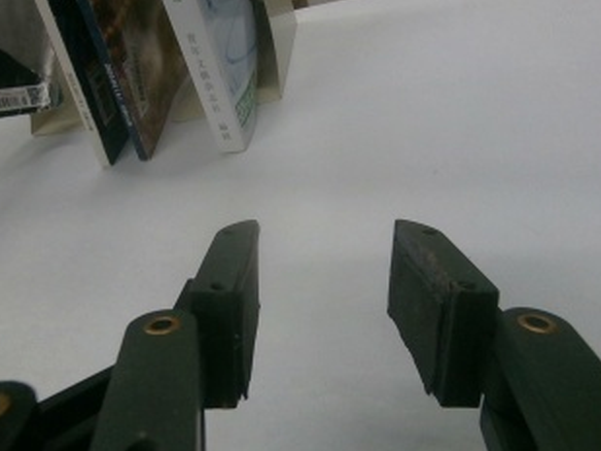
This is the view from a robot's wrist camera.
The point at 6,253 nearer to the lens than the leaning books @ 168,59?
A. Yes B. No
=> A
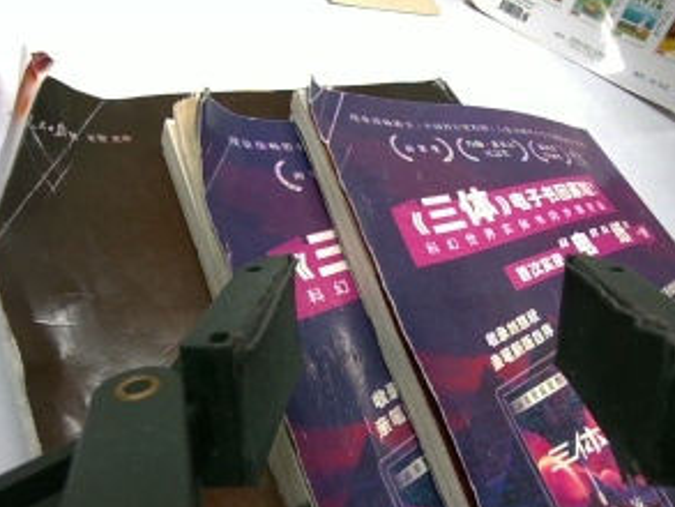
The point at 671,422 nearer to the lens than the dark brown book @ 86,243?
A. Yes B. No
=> A
